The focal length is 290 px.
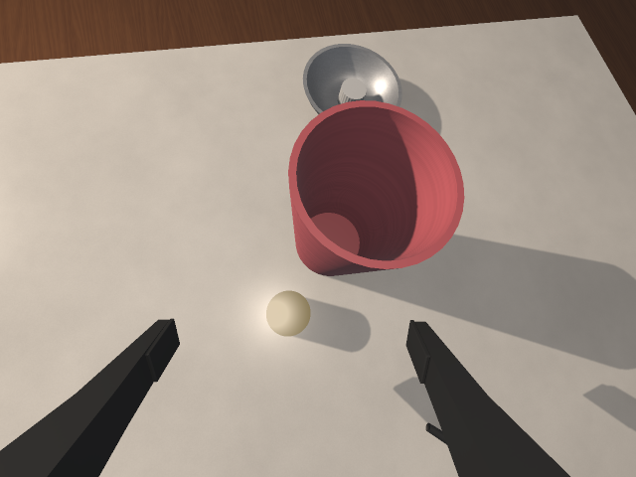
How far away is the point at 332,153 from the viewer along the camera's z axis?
0.473ft

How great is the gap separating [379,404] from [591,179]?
0.920ft

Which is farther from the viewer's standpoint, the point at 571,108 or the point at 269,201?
the point at 571,108

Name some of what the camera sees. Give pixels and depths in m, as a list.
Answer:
- cap [352, 90]: 0.227 m
- bowl [344, 67]: 0.243 m
- cup [372, 190]: 0.173 m
- cylinder [288, 313]: 0.173 m

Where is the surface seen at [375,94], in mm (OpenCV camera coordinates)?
(49, -123, 245)

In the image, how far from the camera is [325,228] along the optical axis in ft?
0.69

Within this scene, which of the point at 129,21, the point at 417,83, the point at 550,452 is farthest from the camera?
the point at 129,21

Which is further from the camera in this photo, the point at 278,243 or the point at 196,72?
the point at 196,72

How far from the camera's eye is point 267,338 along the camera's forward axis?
190mm

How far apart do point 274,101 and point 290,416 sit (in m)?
0.23

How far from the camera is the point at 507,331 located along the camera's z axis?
21.6 cm

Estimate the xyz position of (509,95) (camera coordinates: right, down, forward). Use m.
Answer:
(0.185, -0.138, 0.277)

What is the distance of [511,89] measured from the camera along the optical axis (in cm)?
28.0

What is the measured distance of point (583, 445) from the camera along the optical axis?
20.3cm

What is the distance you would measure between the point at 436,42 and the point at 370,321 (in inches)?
10.79

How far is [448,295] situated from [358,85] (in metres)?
0.18

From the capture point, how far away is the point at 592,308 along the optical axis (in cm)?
23.2

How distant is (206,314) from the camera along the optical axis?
0.616 ft
